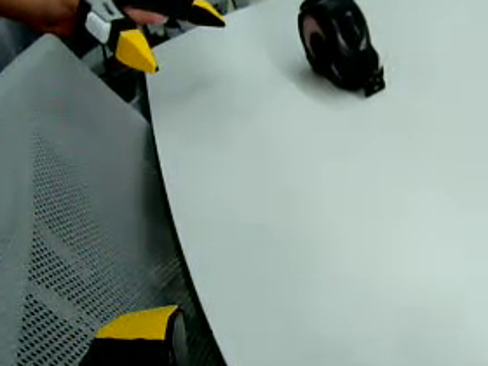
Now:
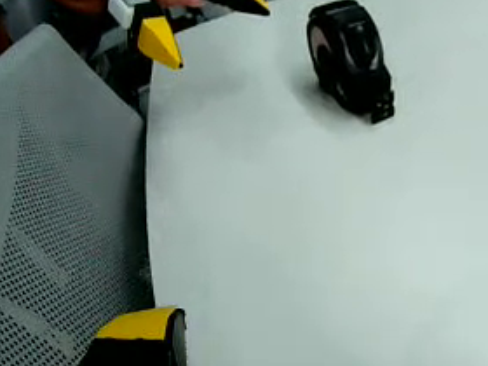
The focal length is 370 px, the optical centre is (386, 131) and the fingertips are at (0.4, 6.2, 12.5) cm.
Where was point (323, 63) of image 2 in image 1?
[316, 49]
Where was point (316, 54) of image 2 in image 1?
[308, 41]
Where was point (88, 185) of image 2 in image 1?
[103, 181]
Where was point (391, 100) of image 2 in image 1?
[381, 75]
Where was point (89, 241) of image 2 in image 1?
[115, 232]
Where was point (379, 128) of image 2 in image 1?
[371, 103]
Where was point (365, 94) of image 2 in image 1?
[356, 73]
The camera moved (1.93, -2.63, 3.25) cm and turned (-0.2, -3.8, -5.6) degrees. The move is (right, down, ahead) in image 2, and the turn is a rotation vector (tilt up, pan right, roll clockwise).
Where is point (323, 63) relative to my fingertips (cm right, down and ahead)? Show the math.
Same point in image 1: (316, 49)
Lens distortion: small
Without the rotation = (316, 49) rotated by (0.2, 3.8, 5.6) degrees = (349, 43)
Shift in x = 349 − 323 = 26 px
Pixels from centre = 349 − 386 = -37 px
Depth = (focal length × move right − pixels from centre × move ahead) ÷ shift = (370 × 1.93 − (-37) × 3.25) ÷ 26 = (714.1 − (-120.25)) ÷ 26 = 834.35 ÷ 26 = 32.1 cm
Right of the camera ≈ -5.6 cm
Down from the camera ≈ -6.1 cm
Offset = (right, down, depth) − fingertips = (-5.6, -6.1, 32.1) − (0.4, 6.2, 12.5) = (-6.0, -12.3, 19.6) cm
If I closed now, would that point be between the fingertips? no
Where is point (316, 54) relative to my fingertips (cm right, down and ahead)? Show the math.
Same point in image 1: (308, 41)
Lens distortion: small
Without the rotation = (308, 41) rotated by (0.2, 3.8, 5.6) degrees = (342, 35)
Shift in x = 342 − 316 = 26 px
Pixels from centre = 342 − 386 = -44 px
Depth = (focal length × move right − pixels from centre × move ahead) ÷ shift = (370 × 1.93 − (-44) × 3.25) ÷ 26 = (714.1 − (-143)) ÷ 26 = 857.1 ÷ 26 = 33.0 cm
Right of the camera ≈ -6.4 cm
Down from the camera ≈ -7.1 cm
Offset = (right, down, depth) − fingertips = (-6.4, -7.1, 33.0) − (0.4, 6.2, 12.5) = (-6.8, -13.3, 20.5) cm
If I closed now, would that point be between the fingertips? no
